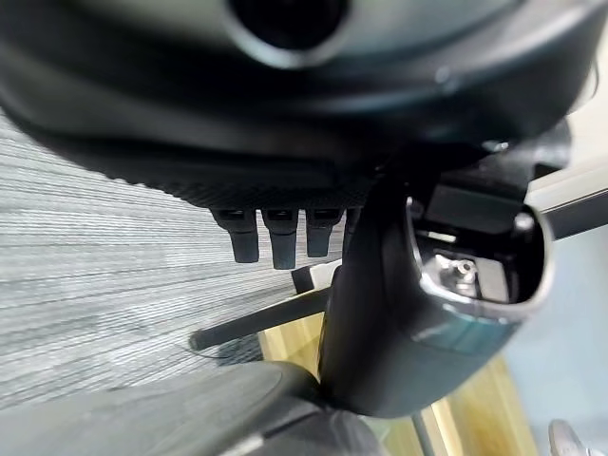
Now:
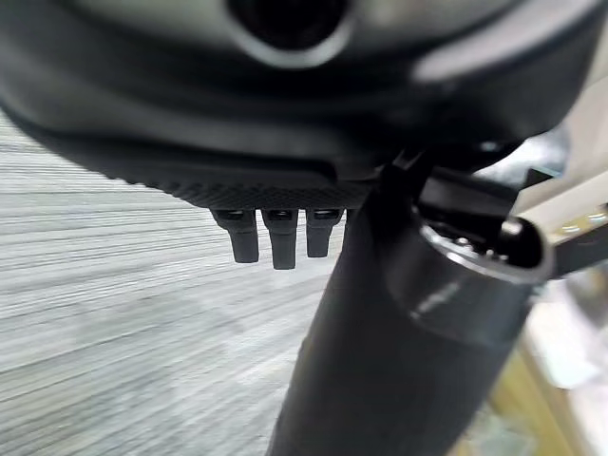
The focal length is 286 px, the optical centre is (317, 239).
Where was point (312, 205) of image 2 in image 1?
on the gripper
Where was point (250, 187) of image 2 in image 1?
on the gripper
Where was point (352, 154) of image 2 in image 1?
on the gripper
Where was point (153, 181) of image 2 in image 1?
on the gripper
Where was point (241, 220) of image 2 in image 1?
on the gripper
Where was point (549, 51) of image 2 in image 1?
on the gripper
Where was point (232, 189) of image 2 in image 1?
on the gripper
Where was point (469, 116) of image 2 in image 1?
on the gripper
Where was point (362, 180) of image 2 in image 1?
on the gripper
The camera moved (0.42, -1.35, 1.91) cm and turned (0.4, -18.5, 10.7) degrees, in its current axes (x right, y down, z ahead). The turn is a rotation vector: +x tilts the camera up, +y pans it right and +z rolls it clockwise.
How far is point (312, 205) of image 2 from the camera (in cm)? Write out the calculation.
Same point in image 1: it moves with the camera, so can't triangulate
Depth by eye ≈ 8.6 cm
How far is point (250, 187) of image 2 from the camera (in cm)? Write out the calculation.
Same point in image 1: it moves with the camera, so can't triangulate
Depth by eye ≈ 7.2 cm
